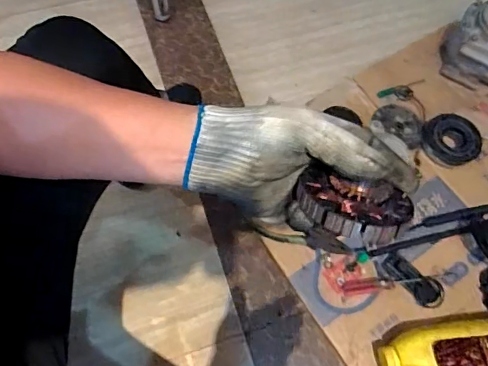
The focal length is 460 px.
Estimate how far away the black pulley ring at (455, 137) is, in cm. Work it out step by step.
Edges: (420, 140), (483, 140)
Physical size: about 12.3 cm
Size in pixels = 483 - 420 = 63 px
Distance from the camera = focal length * physical size / size in pixels = 460 * 12.3 / 63 = 89.8 cm
